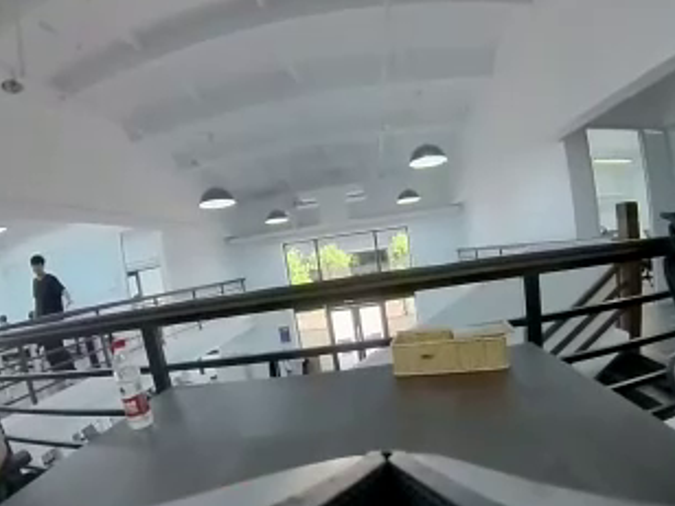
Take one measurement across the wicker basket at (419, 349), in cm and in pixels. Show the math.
Real span ≈ 29.9 cm
Edge pixels: (393, 353), (507, 350)
Span in pixels = √((507 − 393)² + (353 − 350)²) = 114 px
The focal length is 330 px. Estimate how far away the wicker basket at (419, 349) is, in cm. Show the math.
Distance from the camera = focal length × real span ÷ span in pixels = 330 × 29.9 ÷ 114 = 86.6 cm
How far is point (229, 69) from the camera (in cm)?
344.4
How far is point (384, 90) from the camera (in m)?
4.427
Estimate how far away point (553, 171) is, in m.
3.711
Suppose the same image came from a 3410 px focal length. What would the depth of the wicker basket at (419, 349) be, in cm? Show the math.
Distance from the camera = focal length × real span ÷ span in pixels = 3410 × 29.9 ÷ 114 = 894.4 cm
